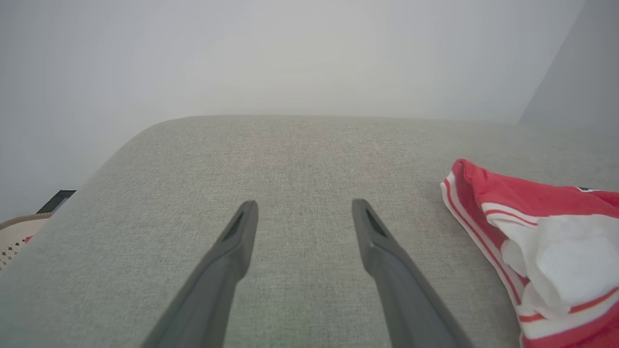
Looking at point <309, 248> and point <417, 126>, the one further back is point <417, 126>.
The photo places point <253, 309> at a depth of 15.8 cm.
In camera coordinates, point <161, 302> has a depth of 16.1 cm.
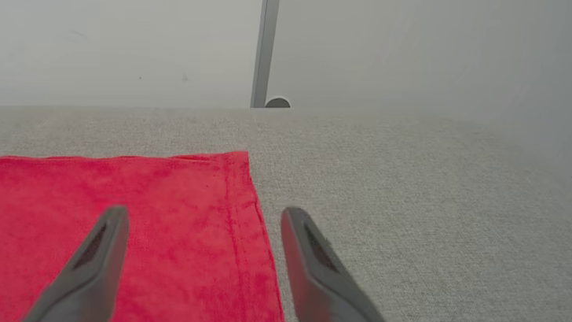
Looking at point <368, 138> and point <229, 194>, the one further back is point <368, 138>.
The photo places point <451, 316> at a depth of 21.8 cm.
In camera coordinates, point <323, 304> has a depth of 8.5 cm.
